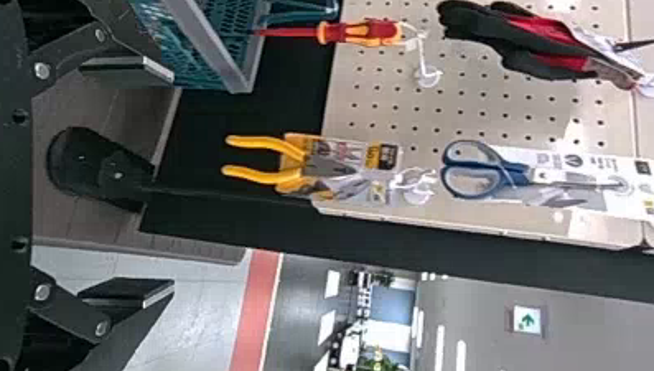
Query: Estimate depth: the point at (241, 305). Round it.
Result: It's 3.1 m away.
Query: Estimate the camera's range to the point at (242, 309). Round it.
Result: Maybe 3.0 m.
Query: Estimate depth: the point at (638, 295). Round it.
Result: That's 0.4 m.
